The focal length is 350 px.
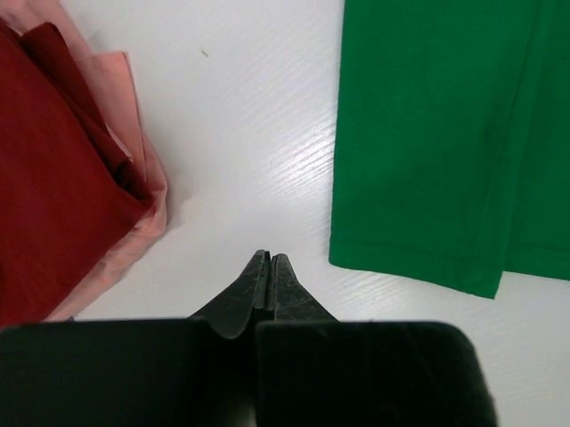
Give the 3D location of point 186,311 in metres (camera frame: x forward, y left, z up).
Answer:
(0.315, 0.091, -0.084)

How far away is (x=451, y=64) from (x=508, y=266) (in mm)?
131

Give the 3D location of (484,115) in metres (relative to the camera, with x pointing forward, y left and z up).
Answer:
(0.206, -0.117, 0.062)

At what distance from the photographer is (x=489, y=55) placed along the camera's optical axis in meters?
0.198

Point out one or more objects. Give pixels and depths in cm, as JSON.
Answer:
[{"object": "pink shirt", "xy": [152, 223], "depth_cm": 27.0}, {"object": "red shirt", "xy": [44, 178], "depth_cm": 24.1}]

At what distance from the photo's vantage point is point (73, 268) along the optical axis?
0.865ft

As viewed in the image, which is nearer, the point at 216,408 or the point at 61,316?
the point at 216,408

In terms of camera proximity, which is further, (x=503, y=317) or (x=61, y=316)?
(x=61, y=316)

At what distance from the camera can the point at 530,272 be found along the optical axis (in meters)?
0.218

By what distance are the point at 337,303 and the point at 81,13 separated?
12.14 inches

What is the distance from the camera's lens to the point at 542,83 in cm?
19.3

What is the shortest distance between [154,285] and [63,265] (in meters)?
0.079

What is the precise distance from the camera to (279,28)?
0.766ft

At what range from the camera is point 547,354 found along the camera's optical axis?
0.747 ft

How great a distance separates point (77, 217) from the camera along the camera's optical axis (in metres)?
0.239

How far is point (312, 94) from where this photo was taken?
237mm

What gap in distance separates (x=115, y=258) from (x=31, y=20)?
202mm

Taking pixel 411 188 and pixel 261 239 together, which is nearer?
pixel 411 188
